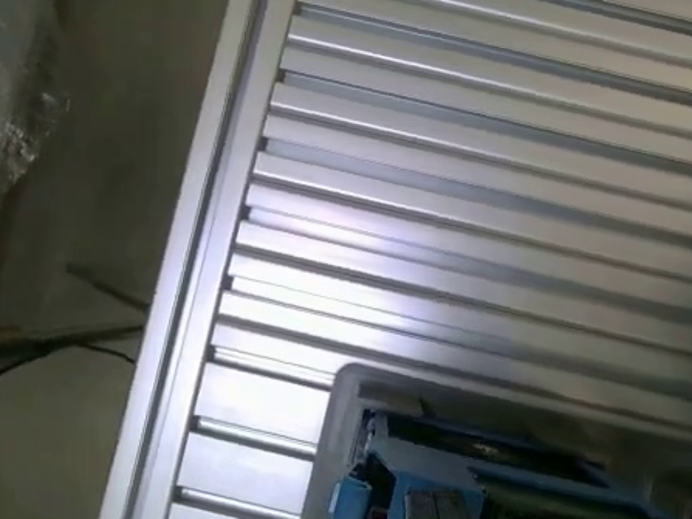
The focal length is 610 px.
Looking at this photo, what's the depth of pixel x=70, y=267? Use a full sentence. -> The range from the camera to pixel x=70, y=267 is 123.3cm.
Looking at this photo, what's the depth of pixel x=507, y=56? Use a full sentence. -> The range from the camera to pixel x=507, y=56 is 33.9cm.
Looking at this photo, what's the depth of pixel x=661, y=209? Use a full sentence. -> The range from the camera to pixel x=661, y=209 is 32.5cm.
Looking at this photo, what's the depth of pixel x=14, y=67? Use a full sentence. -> The range from the camera to pixel x=14, y=67 is 109.3cm.
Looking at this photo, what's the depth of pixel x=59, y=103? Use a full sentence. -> The range from the camera to pixel x=59, y=103 is 115.7cm.
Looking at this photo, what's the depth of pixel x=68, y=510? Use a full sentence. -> The range from the camera to pixel x=68, y=510 is 119.6cm.
